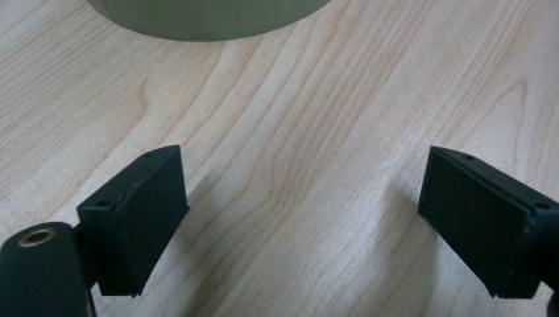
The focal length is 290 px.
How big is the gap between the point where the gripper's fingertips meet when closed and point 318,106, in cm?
3.0

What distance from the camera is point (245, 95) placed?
12.1 cm

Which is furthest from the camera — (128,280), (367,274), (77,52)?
(77,52)

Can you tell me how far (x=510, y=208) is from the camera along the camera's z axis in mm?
61

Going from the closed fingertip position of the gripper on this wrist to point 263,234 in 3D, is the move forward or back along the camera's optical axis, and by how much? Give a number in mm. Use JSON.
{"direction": "back", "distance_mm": 17}

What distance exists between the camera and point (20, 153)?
0.360 ft

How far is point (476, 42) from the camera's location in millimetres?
135

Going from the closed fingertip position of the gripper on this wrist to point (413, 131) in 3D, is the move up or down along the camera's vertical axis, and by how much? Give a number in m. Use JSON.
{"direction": "up", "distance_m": 0.018}

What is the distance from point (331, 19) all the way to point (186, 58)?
0.241 ft

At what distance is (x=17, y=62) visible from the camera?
13.0cm

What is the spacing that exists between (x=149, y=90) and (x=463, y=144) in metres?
0.13

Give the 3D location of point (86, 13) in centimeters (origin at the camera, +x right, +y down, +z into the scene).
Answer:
(-9.8, -7.4, 14.4)

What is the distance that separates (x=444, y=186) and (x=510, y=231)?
0.02m

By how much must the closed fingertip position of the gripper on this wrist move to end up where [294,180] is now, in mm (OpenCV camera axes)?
(-4, 0, -9)

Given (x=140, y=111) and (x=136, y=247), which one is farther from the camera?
(x=140, y=111)

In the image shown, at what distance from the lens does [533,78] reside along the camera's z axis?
0.411ft

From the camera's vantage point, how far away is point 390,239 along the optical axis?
0.312 feet

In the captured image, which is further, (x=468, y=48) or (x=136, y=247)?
(x=468, y=48)

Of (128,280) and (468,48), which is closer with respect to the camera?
(128,280)

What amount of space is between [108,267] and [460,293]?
9.8 centimetres

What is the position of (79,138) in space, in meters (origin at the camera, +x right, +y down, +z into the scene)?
(-0.079, -0.008, 0.113)

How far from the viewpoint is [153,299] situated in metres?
0.09

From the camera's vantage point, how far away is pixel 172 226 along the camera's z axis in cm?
8.0

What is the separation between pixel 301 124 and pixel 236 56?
4.7cm

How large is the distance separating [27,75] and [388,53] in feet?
0.54

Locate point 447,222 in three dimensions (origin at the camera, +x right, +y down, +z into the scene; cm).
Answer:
(4.7, 1.8, 8.0)

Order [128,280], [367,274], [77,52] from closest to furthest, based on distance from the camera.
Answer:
[128,280]
[367,274]
[77,52]
